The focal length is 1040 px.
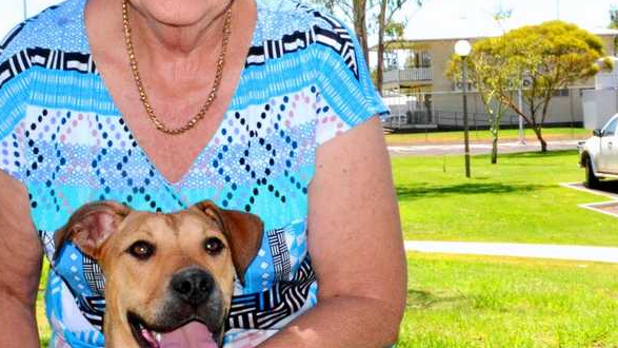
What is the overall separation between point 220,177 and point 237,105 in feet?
0.58

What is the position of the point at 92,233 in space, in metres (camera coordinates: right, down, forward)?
(-0.51, 0.14, 2.44)

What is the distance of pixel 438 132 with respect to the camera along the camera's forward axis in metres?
64.4

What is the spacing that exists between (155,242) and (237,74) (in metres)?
0.47

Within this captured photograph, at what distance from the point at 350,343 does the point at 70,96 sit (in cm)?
91

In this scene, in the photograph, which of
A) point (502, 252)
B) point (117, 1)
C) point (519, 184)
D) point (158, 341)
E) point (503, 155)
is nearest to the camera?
point (158, 341)

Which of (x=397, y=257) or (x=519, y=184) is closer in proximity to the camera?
(x=397, y=257)

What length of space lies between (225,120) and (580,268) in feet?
35.8

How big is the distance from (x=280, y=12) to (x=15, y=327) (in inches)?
40.1

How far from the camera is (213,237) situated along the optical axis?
241cm

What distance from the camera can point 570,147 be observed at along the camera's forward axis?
4532 cm

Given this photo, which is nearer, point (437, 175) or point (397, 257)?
point (397, 257)

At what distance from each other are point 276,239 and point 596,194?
74.1ft

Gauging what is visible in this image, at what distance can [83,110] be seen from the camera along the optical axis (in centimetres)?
251

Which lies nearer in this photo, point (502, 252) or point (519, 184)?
point (502, 252)

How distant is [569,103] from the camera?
6656cm

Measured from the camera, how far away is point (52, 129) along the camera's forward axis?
2.51 metres

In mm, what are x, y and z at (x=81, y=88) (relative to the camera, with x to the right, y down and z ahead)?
(-553, -209, 2526)

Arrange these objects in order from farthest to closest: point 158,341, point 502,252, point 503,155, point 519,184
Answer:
point 503,155, point 519,184, point 502,252, point 158,341

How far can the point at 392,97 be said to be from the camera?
225 feet

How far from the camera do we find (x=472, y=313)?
772 centimetres

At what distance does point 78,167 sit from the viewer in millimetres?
2503

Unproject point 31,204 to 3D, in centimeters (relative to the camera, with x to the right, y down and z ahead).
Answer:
(-67, 7, 252)
